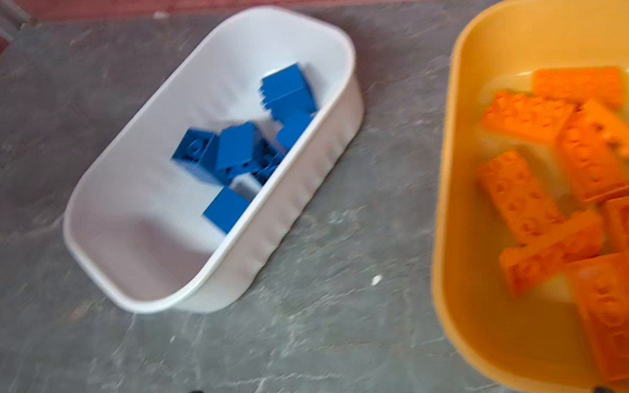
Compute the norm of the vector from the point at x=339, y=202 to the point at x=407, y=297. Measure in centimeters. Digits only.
9.6

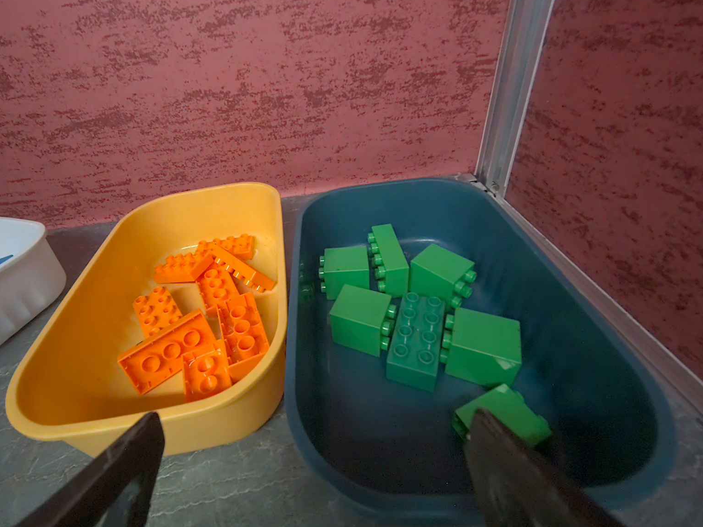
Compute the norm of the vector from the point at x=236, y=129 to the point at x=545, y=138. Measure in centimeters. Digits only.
38.8

